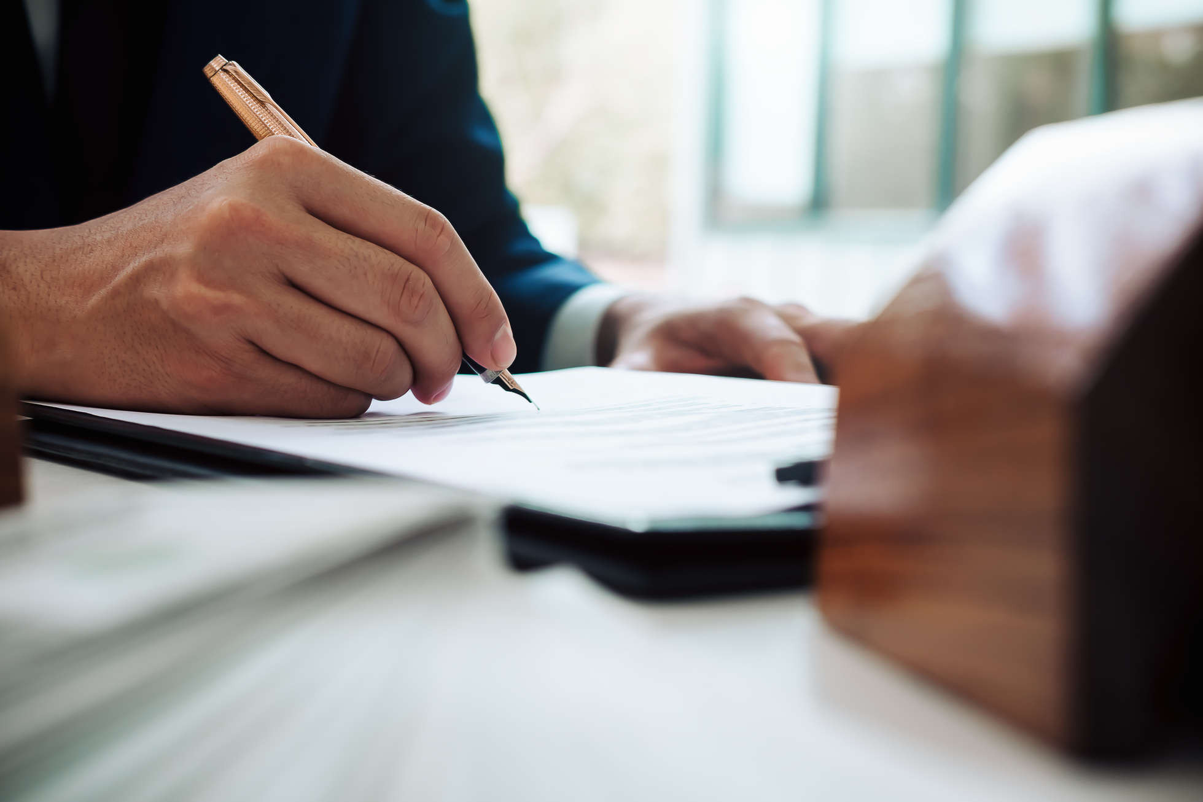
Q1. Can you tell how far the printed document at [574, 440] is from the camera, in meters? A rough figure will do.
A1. approx. 0.27 m

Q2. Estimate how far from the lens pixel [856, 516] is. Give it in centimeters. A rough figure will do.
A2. approx. 18 cm

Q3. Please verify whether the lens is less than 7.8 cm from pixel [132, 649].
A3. no

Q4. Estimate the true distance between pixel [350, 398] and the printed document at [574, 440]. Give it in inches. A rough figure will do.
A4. approx. 5 in

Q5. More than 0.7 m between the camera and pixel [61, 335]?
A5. no

